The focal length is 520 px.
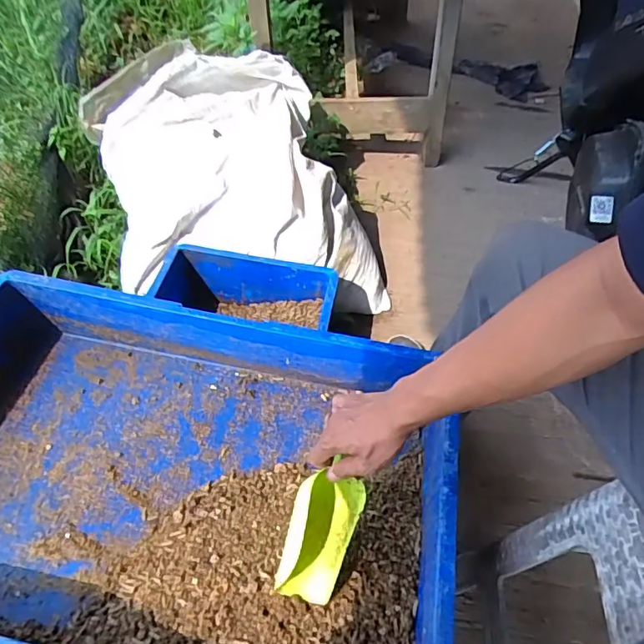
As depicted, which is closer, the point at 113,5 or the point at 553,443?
the point at 553,443

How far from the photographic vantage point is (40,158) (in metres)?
1.233

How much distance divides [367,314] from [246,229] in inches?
12.65

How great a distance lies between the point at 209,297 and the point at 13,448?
1.575ft

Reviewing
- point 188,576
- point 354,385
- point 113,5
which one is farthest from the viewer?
point 113,5

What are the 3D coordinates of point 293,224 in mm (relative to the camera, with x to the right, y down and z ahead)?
(-59, -201, 1063)

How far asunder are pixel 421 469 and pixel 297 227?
0.554 metres

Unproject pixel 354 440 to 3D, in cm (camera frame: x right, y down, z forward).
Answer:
(3.4, 12.3, 53.5)

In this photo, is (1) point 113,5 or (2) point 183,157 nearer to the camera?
(2) point 183,157

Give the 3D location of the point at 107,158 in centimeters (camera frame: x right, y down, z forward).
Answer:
(-46.1, -35.1, 110.5)

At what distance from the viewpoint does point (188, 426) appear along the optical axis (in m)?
0.762

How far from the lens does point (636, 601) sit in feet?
1.312

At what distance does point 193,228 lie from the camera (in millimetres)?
1064

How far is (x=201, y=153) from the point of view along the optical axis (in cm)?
103.8

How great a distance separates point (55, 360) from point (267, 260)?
16.12 inches

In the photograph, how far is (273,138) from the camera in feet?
3.565

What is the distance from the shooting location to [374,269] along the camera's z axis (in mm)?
1162

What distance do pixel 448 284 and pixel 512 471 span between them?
18.58 inches

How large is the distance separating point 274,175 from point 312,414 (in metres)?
0.536

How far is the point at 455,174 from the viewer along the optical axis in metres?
1.552

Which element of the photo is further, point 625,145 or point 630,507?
point 625,145

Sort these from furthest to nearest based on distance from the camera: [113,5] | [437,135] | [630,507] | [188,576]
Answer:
[113,5]
[437,135]
[188,576]
[630,507]

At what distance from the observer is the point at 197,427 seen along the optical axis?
76.3 cm
